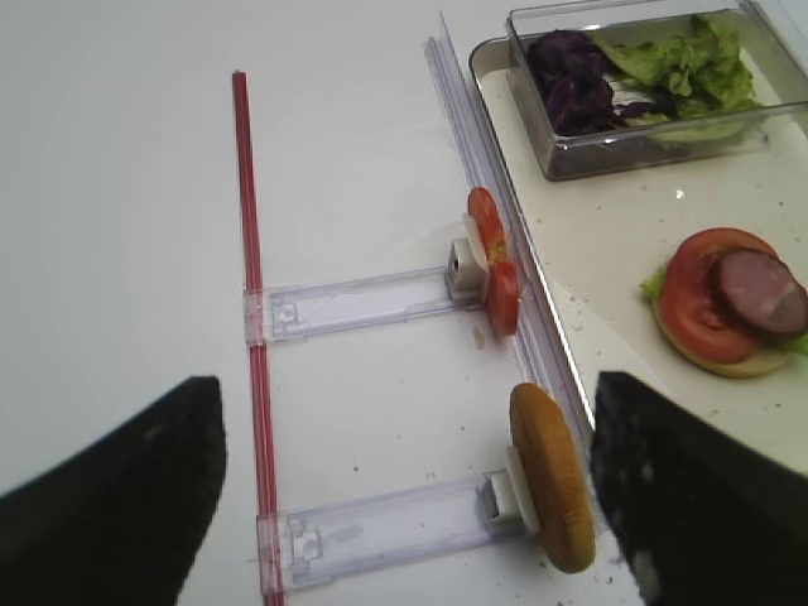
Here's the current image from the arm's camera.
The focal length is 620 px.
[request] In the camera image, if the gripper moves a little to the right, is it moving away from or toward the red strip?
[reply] Away from.
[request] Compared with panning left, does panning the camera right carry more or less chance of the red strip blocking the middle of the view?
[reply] Less.
